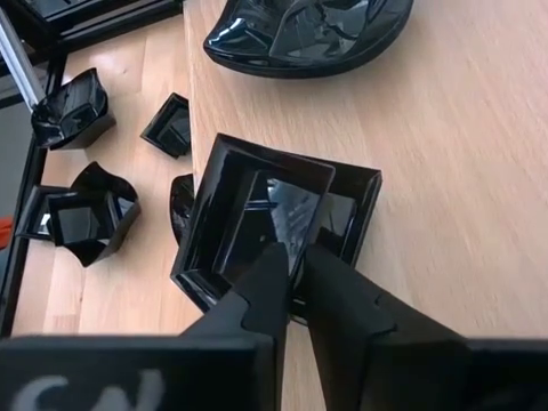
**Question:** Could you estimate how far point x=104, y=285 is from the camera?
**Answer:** Point x=104, y=285 sits about 371 mm away.

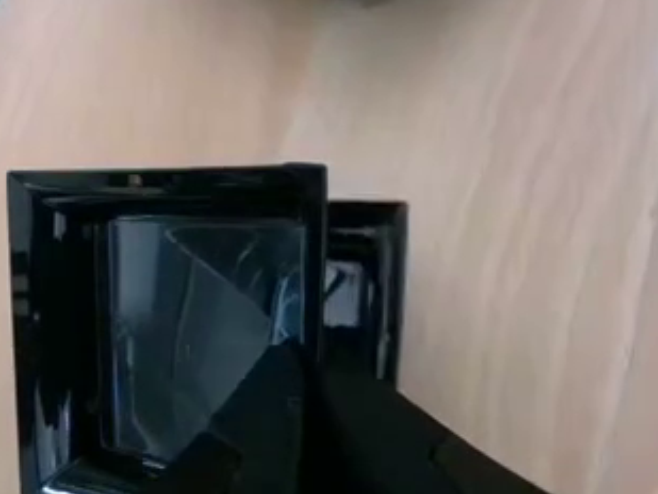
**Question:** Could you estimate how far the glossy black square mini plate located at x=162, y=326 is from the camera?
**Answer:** The glossy black square mini plate located at x=162, y=326 sits about 124 mm away.

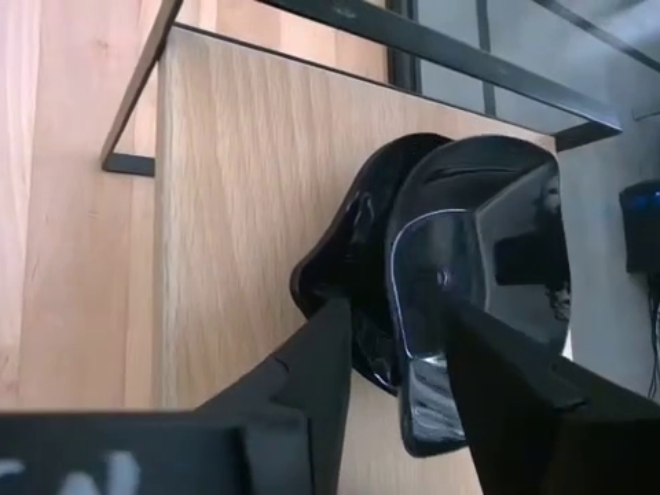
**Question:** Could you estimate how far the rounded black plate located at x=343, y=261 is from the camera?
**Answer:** The rounded black plate located at x=343, y=261 sits about 125 mm away.

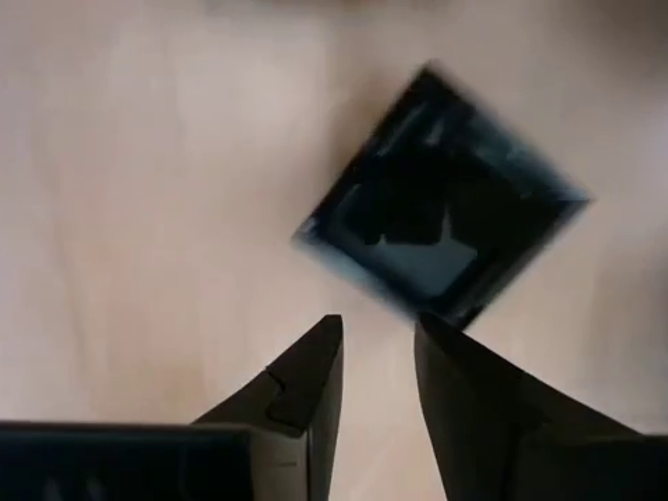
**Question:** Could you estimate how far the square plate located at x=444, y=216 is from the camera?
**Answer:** The square plate located at x=444, y=216 sits about 151 mm away.

